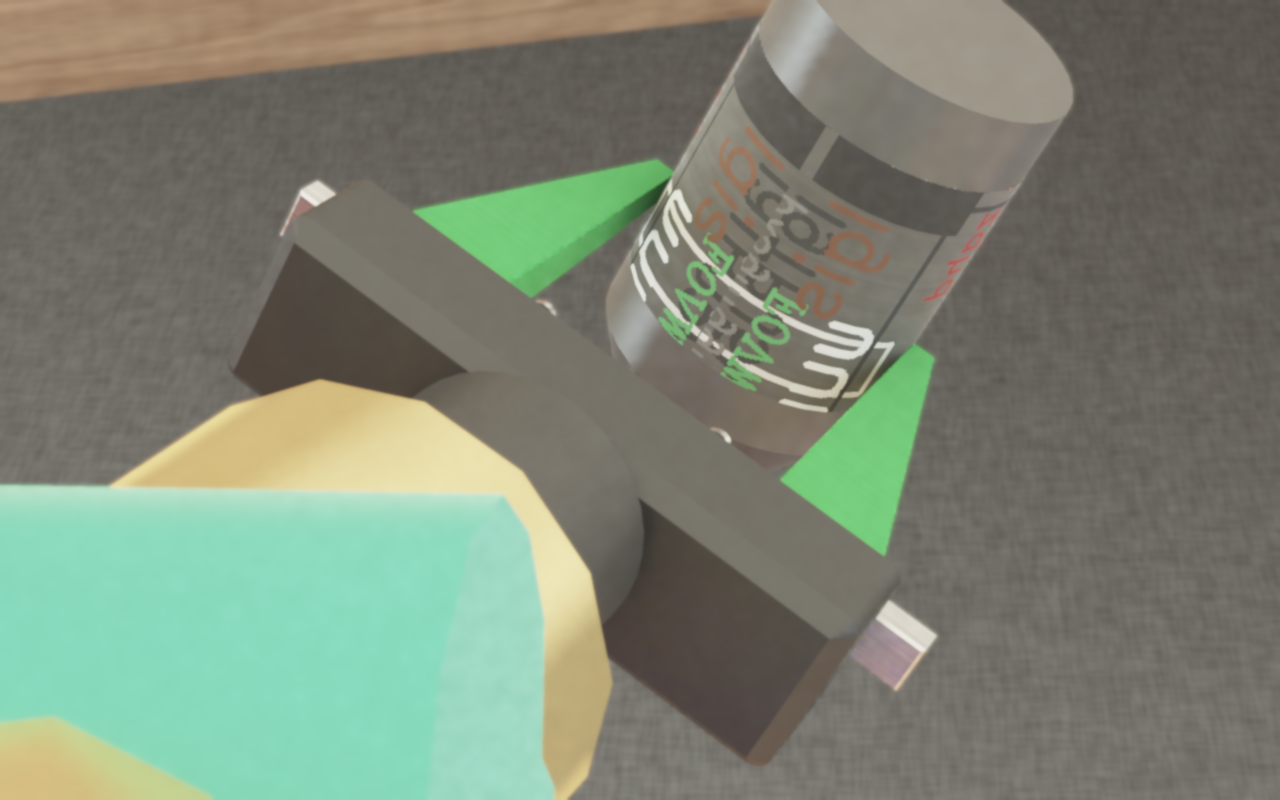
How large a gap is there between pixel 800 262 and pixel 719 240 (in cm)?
1.6

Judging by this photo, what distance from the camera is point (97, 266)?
9.196 feet

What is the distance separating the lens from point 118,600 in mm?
258

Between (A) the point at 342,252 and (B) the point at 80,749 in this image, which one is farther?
(A) the point at 342,252

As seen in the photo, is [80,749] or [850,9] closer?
[80,749]

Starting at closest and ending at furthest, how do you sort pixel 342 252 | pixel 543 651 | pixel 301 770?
pixel 301 770
pixel 543 651
pixel 342 252

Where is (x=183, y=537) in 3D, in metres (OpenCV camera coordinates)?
(-0.048, 0.014, 0.265)

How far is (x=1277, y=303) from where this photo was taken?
8.592 feet

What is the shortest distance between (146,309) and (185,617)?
252.1 cm

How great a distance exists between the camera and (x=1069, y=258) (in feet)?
8.891

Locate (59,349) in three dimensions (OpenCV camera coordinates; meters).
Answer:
(-0.611, -0.053, 2.671)

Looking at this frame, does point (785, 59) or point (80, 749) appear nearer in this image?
point (80, 749)

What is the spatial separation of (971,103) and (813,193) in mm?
31

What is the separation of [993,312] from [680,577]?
2293mm

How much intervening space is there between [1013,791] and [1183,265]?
82.1 centimetres

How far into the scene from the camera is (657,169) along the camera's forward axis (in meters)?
0.467

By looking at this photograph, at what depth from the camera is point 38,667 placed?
250mm

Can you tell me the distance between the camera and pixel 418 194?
113.89 inches

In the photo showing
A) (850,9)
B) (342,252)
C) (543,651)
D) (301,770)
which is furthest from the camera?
(850,9)

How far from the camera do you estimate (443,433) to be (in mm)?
324

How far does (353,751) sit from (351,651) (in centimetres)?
1.1

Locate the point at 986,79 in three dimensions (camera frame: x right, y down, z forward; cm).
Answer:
(5.9, -5.4, 43.0)

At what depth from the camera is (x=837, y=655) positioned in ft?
1.207
